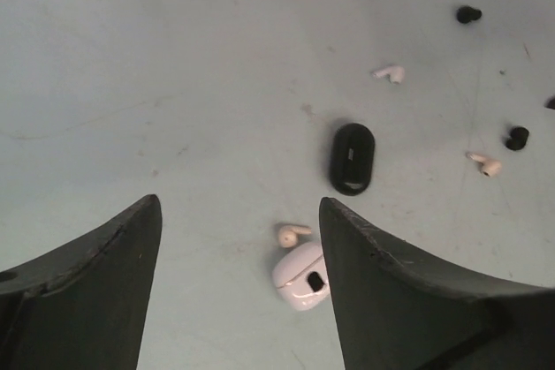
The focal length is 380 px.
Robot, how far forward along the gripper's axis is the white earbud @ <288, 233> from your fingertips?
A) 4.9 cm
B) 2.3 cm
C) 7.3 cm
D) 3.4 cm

C

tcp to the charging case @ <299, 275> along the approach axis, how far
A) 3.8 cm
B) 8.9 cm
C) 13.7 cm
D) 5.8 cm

A

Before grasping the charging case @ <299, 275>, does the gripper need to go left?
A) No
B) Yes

A

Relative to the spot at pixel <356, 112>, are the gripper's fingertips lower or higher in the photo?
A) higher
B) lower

B

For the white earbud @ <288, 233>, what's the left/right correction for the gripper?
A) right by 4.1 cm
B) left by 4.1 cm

A

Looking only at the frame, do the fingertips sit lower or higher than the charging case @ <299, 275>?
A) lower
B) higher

B

